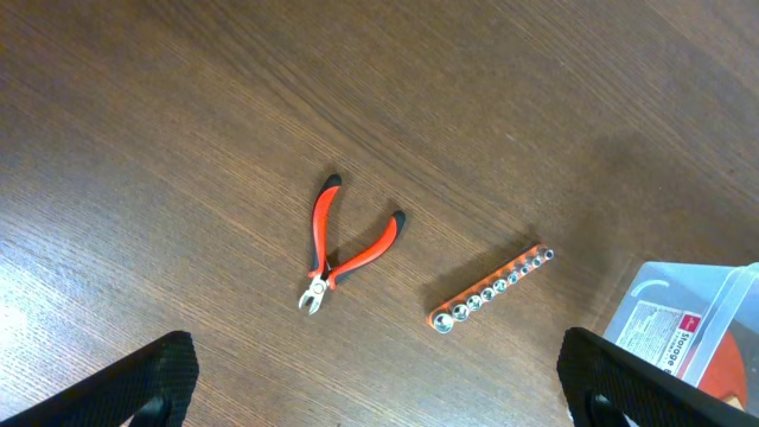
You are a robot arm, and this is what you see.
Sweeping right in the camera image, does the gripper travel away from or toward the white label @ (659,330)? toward
If the items were listed from top to bottom as they appear in the image, would the orange socket rail @ (539,249) come after the white label @ (659,330)? no
Seen from the camera, does reaching the white label @ (659,330) from its left put the hand between the orange socket rail @ (539,249) and the white label @ (659,330)? yes
With y pointing up, when moving the mouse from the orange socket rail @ (539,249) to the white label @ (659,330), is the vertical offset negative or positive? negative
